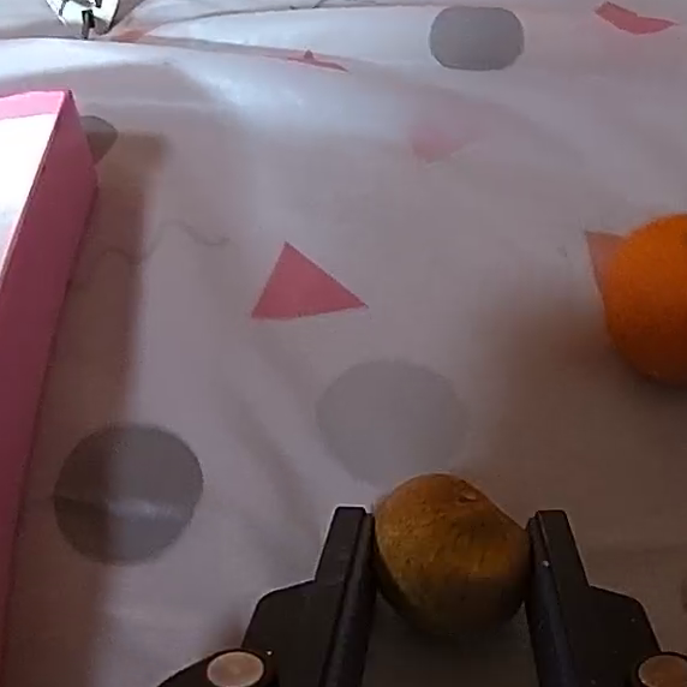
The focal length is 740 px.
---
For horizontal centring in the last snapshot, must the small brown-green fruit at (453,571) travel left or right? Left
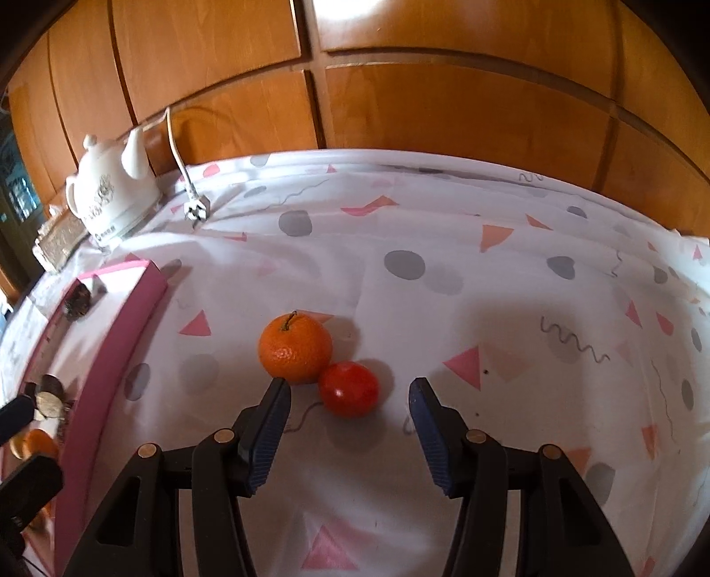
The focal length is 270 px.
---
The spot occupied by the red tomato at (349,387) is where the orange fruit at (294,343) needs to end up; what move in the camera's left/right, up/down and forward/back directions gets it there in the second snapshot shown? 2.6 cm right, 2.0 cm down and 0.5 cm back
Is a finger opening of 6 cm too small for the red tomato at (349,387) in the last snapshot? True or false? False
